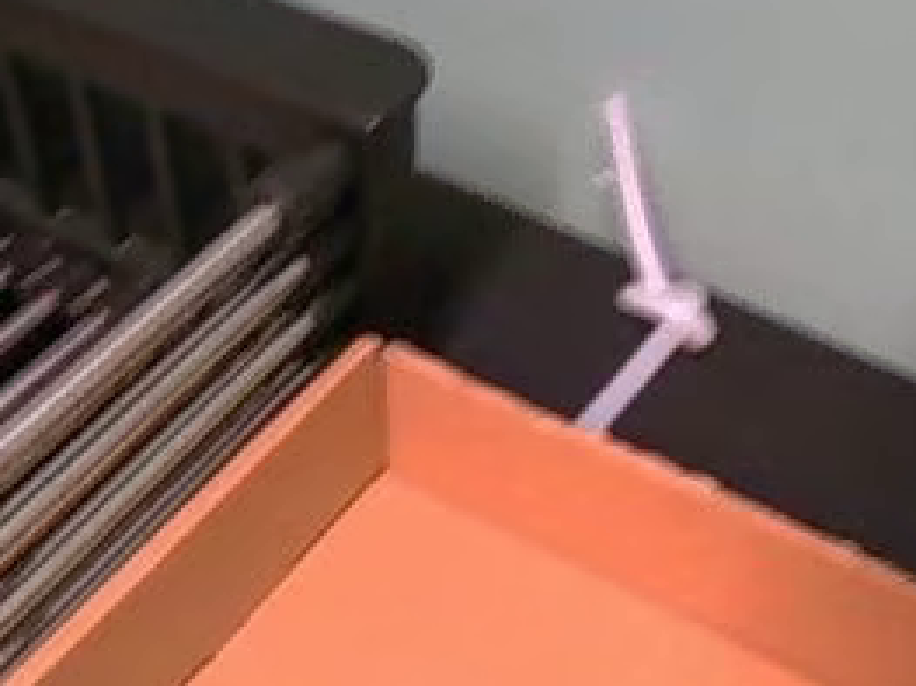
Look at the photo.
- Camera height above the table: 242 millimeters
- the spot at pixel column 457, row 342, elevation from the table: 0 millimeters
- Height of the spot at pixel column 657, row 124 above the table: 37 millimeters
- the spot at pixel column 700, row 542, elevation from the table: 26 millimeters
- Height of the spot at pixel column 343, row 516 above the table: 0 millimeters
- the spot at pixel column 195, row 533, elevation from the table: 38 millimeters
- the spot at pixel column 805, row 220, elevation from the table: 26 millimeters
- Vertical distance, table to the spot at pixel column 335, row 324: 40 millimeters
